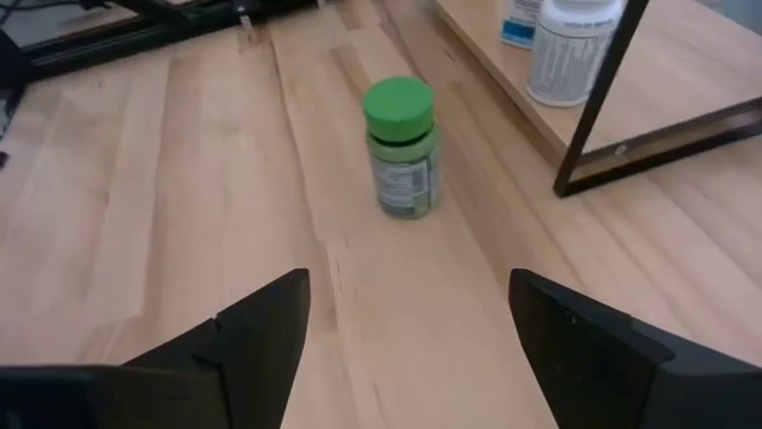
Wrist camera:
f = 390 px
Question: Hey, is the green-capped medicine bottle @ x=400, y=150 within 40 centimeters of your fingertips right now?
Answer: Yes.

